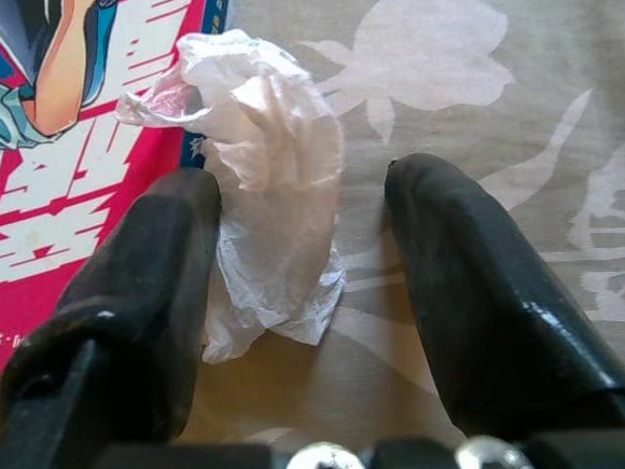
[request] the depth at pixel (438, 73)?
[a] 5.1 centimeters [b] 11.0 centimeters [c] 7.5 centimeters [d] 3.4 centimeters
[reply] [b]
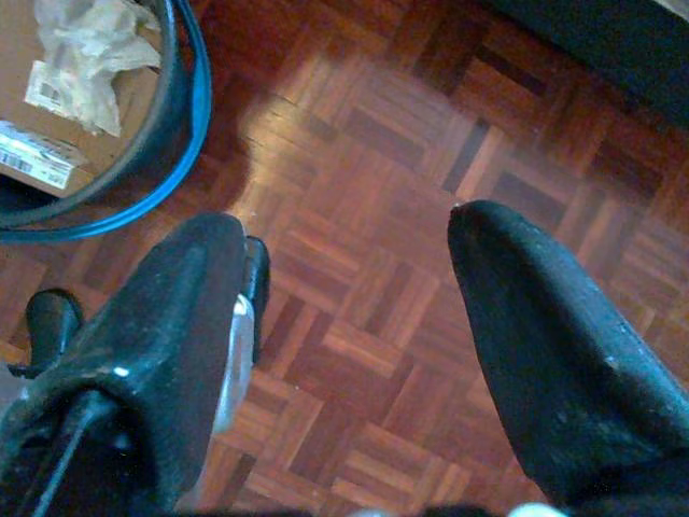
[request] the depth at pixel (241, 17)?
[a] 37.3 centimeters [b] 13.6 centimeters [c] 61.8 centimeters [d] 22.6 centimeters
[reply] [c]
